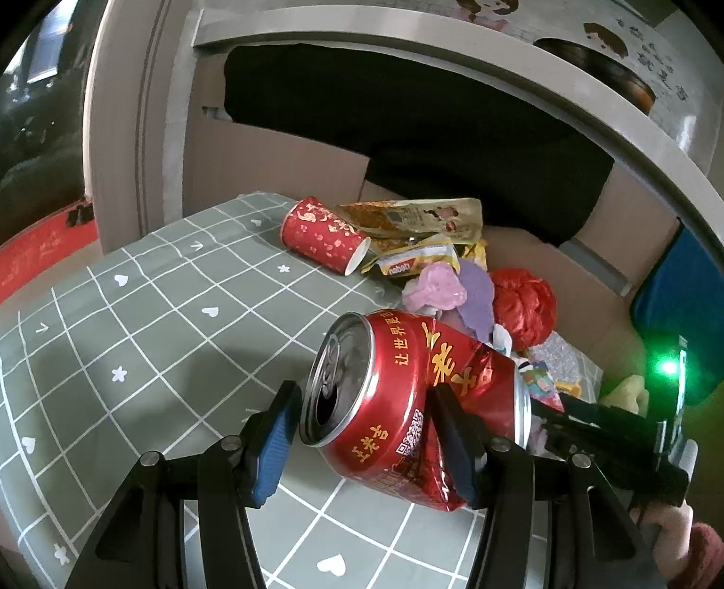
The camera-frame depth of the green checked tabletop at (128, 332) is 17.7 cm.
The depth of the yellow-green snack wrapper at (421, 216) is 31.9 cm.
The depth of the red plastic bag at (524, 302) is 30.0 cm.
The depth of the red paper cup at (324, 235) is 29.6 cm.
